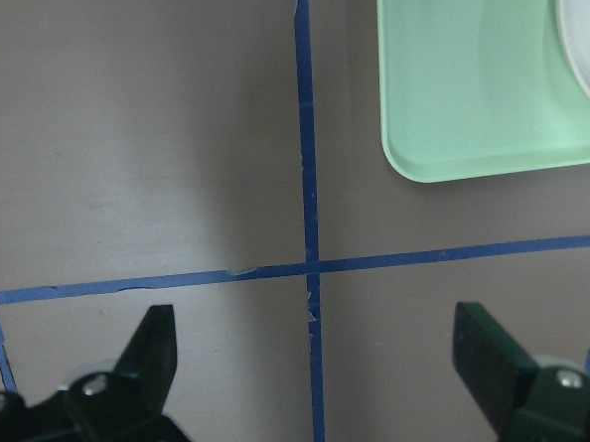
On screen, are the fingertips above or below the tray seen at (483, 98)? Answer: In the shot, the fingertips are below the tray seen at (483, 98).
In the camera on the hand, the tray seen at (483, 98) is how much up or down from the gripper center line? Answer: Approximately 2.9 inches up.
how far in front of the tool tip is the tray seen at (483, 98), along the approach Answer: Approx. 7.2 inches.
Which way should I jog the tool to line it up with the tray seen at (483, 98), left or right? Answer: right
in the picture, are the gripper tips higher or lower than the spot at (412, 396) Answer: The gripper tips are higher in the picture.
